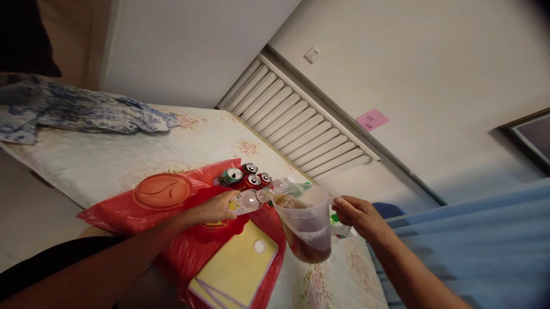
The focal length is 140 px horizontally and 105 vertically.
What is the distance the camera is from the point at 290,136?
107.0 cm

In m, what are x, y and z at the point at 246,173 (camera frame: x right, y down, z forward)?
(-0.098, 0.086, 0.485)

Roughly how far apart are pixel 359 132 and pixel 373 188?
608mm

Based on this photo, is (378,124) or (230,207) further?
(378,124)

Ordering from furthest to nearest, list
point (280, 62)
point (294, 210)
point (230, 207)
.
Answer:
point (280, 62), point (230, 207), point (294, 210)

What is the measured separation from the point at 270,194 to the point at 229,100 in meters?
1.10

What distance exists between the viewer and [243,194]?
35.0 cm

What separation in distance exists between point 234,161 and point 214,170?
105 mm

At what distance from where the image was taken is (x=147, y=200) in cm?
33.0

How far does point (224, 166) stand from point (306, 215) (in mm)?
398

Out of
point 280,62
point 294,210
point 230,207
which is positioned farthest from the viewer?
point 280,62

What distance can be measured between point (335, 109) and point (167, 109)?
0.91 meters

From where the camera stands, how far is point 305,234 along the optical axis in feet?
0.92

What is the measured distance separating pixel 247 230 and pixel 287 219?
18.6 centimetres

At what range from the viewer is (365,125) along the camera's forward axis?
0.92 m

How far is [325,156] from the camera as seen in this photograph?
105.9 cm

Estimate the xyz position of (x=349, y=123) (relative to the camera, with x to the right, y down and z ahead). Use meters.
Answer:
(0.484, -0.269, 0.889)

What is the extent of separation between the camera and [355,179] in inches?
42.91

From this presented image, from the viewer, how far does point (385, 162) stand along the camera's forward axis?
0.97 meters

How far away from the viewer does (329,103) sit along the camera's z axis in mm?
900

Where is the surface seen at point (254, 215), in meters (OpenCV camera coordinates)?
(-0.073, 0.292, 0.500)

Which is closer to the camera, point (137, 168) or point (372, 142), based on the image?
point (137, 168)
